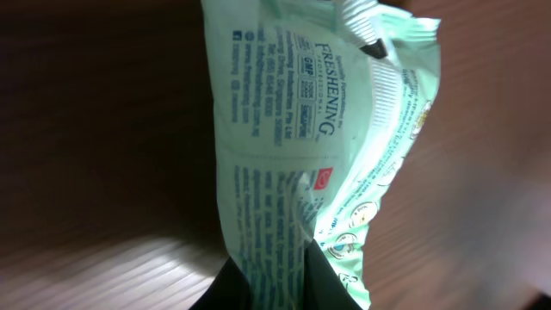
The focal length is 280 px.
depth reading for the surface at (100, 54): 6.7 cm.
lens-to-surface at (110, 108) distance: 7.2 cm.
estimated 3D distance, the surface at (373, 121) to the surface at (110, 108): 7.1 cm.
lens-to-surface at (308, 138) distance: 6.9 cm.
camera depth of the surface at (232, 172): 6.8 cm.
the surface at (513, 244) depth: 24.5 cm.
